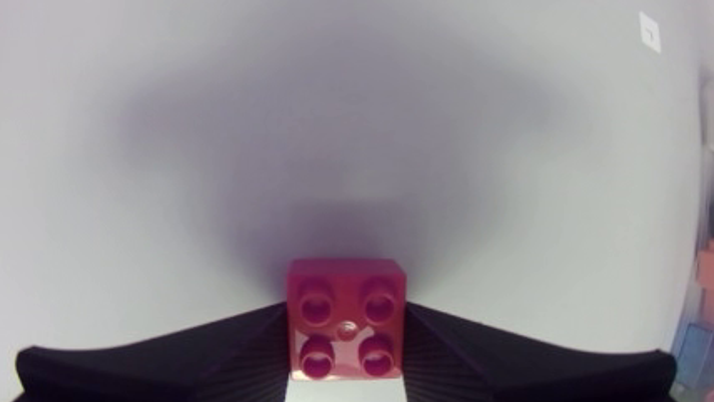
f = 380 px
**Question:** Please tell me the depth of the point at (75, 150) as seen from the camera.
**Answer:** Roughly 10.8 centimeters

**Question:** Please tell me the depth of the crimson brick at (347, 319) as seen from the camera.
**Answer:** Roughly 9.7 centimeters

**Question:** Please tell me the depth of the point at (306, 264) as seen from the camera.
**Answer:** Roughly 10.9 centimeters

